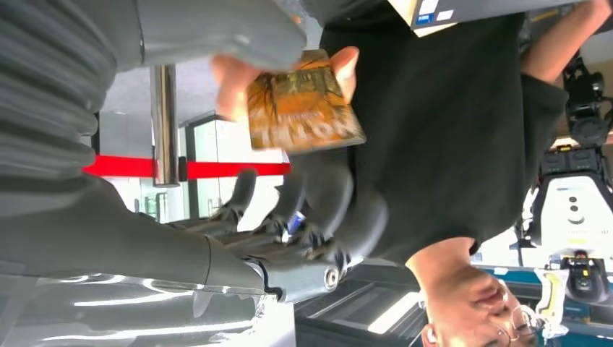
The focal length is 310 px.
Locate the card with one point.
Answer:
(303, 105)

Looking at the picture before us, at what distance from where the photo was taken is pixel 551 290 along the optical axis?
4.755 feet
